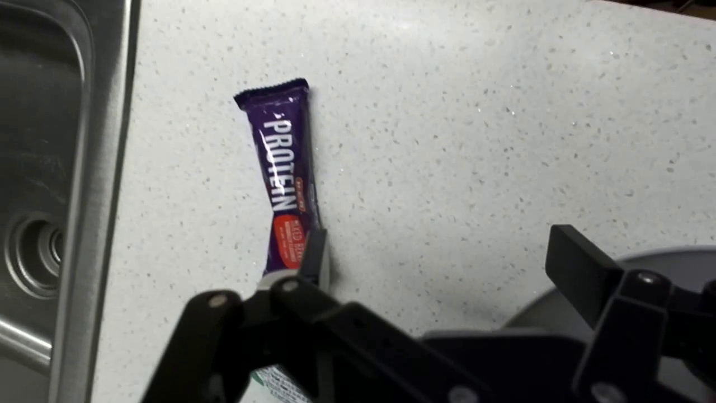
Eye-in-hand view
Need depth of the surface at x=395, y=147 from the camera.
A. 1112 mm
B. 541 mm
C. 128 mm
D. 263 mm
D.
How far back from the lens is the surface at x=649, y=210?
A. 232 mm
B. 150 mm
A.
What's the z-distance of the surface at x=637, y=189 from the camera?
A. 232 mm
B. 71 mm
C. 129 mm
D. 40 mm
A.
I'm trying to figure out if the surface at x=70, y=355 or the surface at x=521, y=84 is closer to the camera. Which?
A. the surface at x=70, y=355
B. the surface at x=521, y=84
B.
i need the depth for the surface at x=206, y=332
A. 94 mm
B. 44 mm
C. 10 mm
D. 21 mm
A.
what is distance of the surface at x=413, y=240 to the camera
A. 160 mm
B. 268 mm
B.
